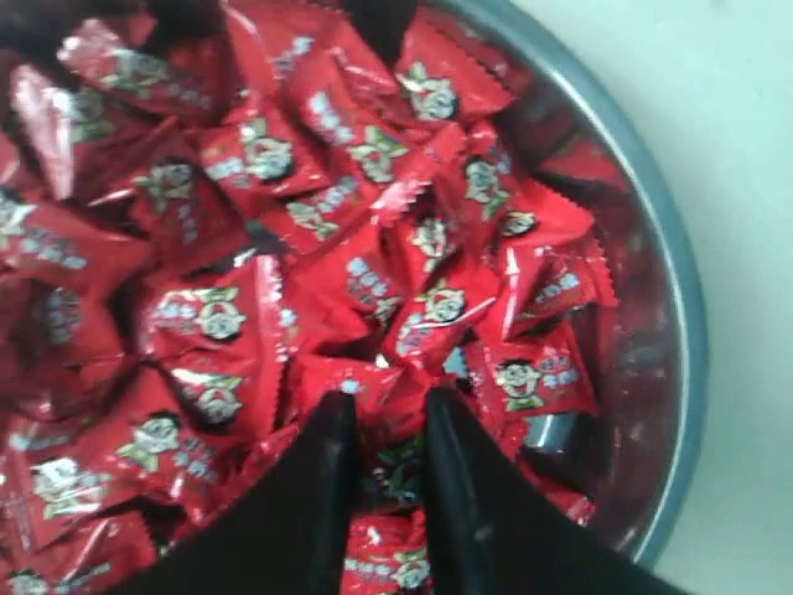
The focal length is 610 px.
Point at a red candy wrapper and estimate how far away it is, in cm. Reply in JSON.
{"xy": [257, 158], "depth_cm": 15.3}
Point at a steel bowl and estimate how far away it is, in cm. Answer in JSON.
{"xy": [635, 461], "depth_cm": 17.8}
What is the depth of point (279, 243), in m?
0.176
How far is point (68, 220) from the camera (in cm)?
14.4
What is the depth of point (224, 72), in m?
0.159
